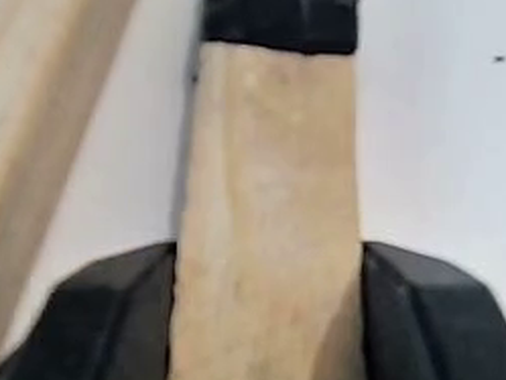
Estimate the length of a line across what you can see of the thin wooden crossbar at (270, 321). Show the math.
True size: about 2.7 cm
Edge pixels: (171, 321), (360, 321)
Size in the image = 360 - 171 = 189 px
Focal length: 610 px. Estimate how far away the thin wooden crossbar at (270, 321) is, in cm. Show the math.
Distance from the camera = focal length * true size / size in the image = 610 * 2.7 / 189 = 8.7 cm
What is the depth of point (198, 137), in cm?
10.0
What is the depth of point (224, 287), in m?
0.090
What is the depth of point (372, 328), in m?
0.086
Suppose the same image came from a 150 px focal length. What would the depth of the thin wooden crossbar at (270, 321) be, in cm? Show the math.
Distance from the camera = focal length * true size / size in the image = 150 * 2.7 / 189 = 2.1 cm
